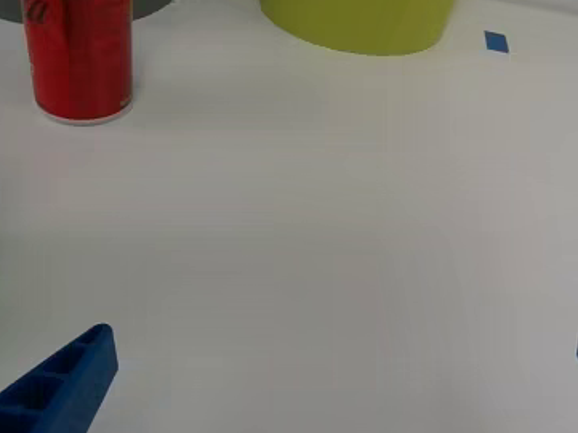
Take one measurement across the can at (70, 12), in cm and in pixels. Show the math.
True size ≈ 5.1 cm
Endpoints: (22, 16), (129, 8)
Size in the image = √((129 − 22)² + (16 − 8)²) = 107 px
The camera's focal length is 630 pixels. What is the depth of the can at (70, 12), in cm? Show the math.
Depth = focal length × true size / size in the image = 630 × 5.1 / 107 = 30.0 cm
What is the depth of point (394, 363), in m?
0.252
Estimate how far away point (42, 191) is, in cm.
29.6
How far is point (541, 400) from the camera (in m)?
0.249
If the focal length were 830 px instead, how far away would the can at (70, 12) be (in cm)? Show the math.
Depth = focal length × true size / size in the image = 830 × 5.1 / 107 = 39.6 cm
